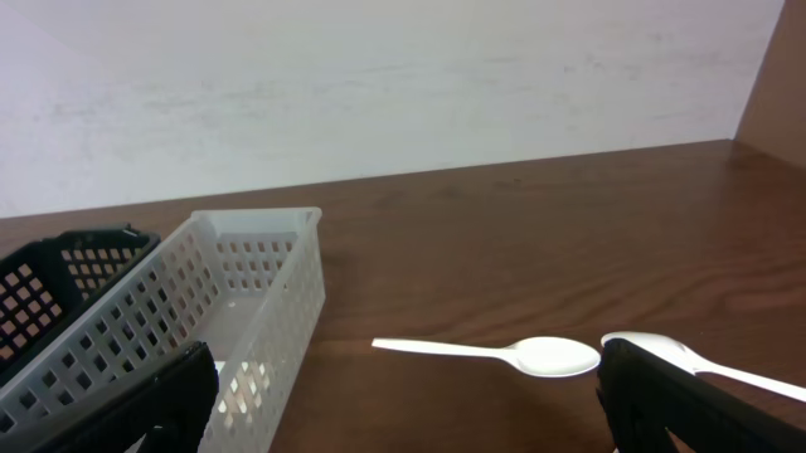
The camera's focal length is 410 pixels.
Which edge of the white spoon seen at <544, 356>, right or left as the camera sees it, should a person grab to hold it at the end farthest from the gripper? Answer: Right.
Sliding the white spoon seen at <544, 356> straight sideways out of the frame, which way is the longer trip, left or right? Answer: Left.
